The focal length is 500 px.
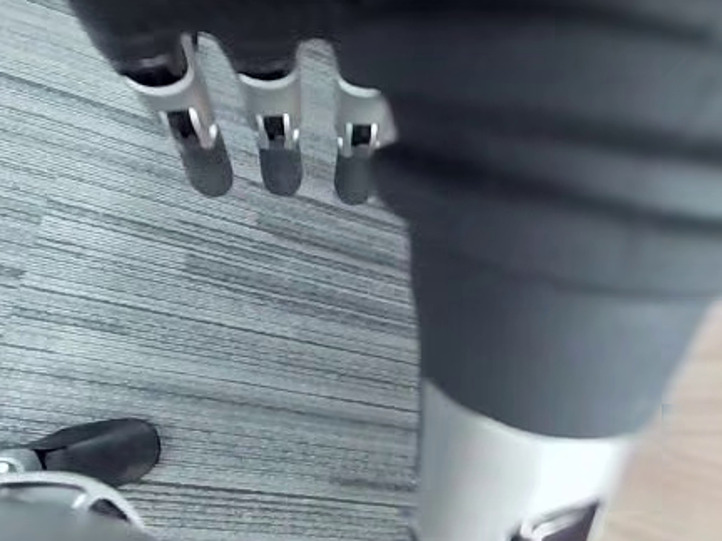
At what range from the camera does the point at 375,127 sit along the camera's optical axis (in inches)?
5.22

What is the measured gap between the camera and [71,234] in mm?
539

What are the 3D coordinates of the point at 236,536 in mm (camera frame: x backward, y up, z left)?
(-531, -285, 133)

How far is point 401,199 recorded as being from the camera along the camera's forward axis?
0.061 m

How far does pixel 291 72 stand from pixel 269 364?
481mm

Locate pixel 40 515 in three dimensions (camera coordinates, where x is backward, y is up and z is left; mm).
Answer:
(-171, -85, 111)

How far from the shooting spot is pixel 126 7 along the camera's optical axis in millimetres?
62

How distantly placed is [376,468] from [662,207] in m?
0.615

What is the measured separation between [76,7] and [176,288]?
52.8 cm

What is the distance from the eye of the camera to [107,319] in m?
0.533

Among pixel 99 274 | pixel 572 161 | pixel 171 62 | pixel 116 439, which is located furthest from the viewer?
pixel 99 274

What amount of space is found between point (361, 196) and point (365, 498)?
0.503 metres

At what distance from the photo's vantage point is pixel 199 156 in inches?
6.50

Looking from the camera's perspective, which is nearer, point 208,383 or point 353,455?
point 208,383

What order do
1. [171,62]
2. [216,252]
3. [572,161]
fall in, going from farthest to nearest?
[216,252] > [171,62] > [572,161]

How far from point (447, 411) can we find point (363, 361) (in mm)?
579

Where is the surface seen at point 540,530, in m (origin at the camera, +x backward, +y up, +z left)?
(-0.061, -0.031, -0.022)

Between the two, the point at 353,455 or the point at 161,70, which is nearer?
the point at 161,70

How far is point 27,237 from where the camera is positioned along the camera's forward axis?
52.3 cm

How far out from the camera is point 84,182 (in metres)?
0.557

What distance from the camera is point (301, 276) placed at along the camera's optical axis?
2.057ft

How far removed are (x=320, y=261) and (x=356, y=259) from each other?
0.051 meters
